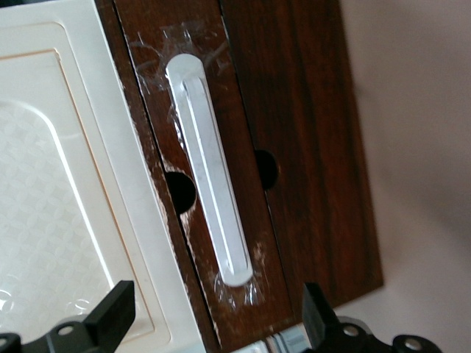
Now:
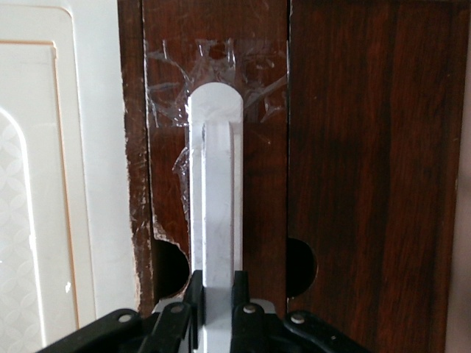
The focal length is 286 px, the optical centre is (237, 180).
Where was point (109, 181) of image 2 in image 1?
[122, 141]
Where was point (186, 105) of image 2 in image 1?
[165, 74]
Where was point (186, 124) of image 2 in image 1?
[168, 87]
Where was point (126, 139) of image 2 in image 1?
[129, 106]
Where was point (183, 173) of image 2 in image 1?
[175, 121]
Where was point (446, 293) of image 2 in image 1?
[363, 164]
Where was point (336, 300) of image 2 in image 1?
[297, 185]
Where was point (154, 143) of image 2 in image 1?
[149, 105]
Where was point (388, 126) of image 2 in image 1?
[301, 60]
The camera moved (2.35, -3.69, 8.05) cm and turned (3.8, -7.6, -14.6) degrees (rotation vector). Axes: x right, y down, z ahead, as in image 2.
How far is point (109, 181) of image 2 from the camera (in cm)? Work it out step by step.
In image 1: (122, 141)
Lens distortion: small
Without the rotation = (122, 141) rotated by (-3.8, 7.6, 14.6) degrees = (175, 140)
Parallax in x = 175 - 109 = 66 px
Pixels from centre = 175 - 237 = -62 px
Depth = (focal length * move right - pixels from centre * move ahead) / parallax = (286 * 2.35 - (-62) * 8.05) / 66 = (672.1 - (-499.1)) / 66 = 1171.2 / 66 = 17.7 cm
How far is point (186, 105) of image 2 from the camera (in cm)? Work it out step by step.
In image 1: (165, 74)
Lens distortion: small
Without the rotation = (165, 74) rotated by (-3.8, 7.6, 14.6) degrees = (230, 87)
Parallax in x = 230 - 186 = 44 px
Pixels from centre = 230 - 237 = -7 px
Depth = (focal length * move right - pixels from centre * move ahead) / parallax = (286 * 2.35 - (-7) * 8.05) / 44 = (672.1 - (-56.35)) / 44 = 728.45 / 44 = 16.6 cm
